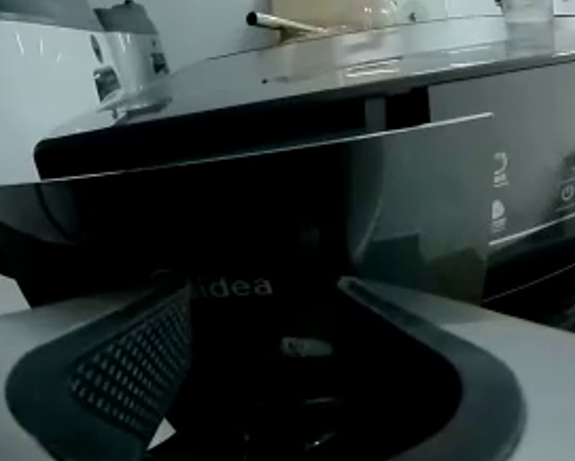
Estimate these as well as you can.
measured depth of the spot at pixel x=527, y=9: 0.271 m
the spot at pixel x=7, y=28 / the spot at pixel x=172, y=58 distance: 1.223 m
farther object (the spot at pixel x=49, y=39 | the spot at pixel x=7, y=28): The spot at pixel x=49, y=39
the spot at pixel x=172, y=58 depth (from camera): 1.285 m
